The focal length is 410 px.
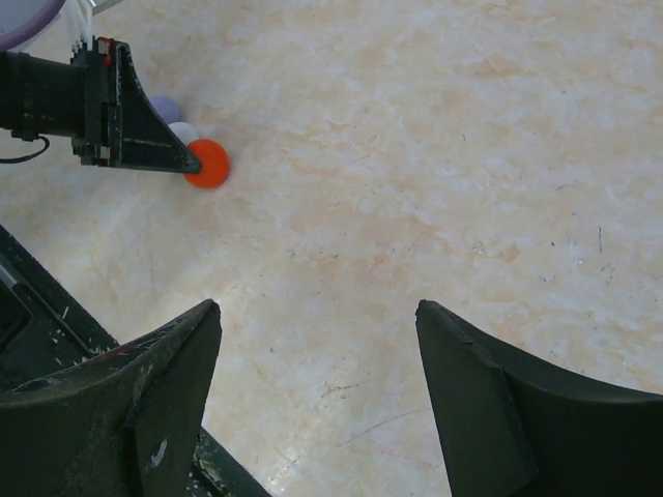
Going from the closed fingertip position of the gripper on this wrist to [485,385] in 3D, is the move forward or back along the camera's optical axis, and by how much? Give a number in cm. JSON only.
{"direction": "back", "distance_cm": 6.2}

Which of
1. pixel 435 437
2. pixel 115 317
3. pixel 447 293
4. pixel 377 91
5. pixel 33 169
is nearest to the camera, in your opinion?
pixel 435 437

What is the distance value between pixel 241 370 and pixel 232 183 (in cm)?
19.0

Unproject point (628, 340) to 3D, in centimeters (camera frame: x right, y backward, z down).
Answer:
(23.3, -31.4, 6.9)

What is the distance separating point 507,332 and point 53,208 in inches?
19.11

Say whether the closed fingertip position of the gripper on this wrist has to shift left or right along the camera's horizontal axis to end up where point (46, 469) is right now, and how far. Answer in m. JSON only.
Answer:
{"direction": "left", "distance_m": 0.037}

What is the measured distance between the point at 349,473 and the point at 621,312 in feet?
0.824

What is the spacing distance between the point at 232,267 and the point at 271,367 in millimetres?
103

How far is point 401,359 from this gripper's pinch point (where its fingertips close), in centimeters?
20.8

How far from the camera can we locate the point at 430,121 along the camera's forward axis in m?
0.414

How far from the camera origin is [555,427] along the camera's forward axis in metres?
0.061

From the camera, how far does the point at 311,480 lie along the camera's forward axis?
31.4cm

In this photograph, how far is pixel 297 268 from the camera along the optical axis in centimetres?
37.9

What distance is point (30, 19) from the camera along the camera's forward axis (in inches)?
23.13

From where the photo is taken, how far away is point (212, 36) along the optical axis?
0.509m

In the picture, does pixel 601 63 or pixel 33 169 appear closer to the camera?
pixel 601 63

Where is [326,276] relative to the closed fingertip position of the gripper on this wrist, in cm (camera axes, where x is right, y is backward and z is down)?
(0.0, -22.3, 0.3)

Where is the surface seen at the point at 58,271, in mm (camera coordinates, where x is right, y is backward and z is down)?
(-286, -421, 21)

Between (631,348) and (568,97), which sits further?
(568,97)

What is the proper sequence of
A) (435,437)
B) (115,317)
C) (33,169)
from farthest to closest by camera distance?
(33,169)
(115,317)
(435,437)

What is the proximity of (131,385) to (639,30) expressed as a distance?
1.807 feet

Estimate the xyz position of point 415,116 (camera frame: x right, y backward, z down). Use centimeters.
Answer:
(8.7, -41.9, -14.0)

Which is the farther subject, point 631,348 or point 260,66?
point 260,66

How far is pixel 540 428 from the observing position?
6.6 cm

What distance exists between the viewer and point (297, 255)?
384 millimetres

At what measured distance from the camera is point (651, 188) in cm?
35.4

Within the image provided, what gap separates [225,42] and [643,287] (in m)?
0.513
